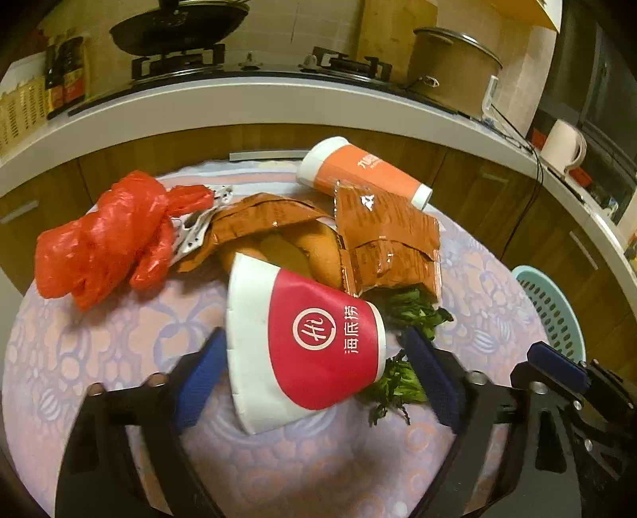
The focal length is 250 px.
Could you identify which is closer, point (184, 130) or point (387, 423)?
point (387, 423)

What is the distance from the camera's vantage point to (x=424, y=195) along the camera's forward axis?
194mm

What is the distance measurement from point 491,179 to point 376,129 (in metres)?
0.371

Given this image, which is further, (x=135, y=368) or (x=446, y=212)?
(x=446, y=212)

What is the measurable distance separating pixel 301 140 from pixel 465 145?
29.6cm

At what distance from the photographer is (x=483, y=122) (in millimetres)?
661

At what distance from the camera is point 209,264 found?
172 millimetres

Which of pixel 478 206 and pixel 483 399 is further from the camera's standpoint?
pixel 478 206

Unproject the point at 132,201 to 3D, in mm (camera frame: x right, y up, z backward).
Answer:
(-113, 38, -114)

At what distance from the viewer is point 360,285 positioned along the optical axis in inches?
5.69

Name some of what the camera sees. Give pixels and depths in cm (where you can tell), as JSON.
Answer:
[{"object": "round table", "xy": [99, 358]}, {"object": "red-and-white paper bowl", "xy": [314, 342], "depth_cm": 10.8}, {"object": "white counter", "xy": [278, 99], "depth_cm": 22.6}, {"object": "red plastic bag", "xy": [107, 238]}, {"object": "orange paper cup", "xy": [358, 171], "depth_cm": 20.7}]

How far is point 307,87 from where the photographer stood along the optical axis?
224 millimetres

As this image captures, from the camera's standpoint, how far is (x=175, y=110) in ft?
0.631

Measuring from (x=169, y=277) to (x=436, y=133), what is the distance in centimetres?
39.8

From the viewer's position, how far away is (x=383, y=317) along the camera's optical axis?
171mm

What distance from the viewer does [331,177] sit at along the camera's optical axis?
21.0 centimetres

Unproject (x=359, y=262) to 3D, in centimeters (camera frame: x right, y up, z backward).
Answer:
(2.5, 0.1, -14.9)

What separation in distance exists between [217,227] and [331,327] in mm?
90
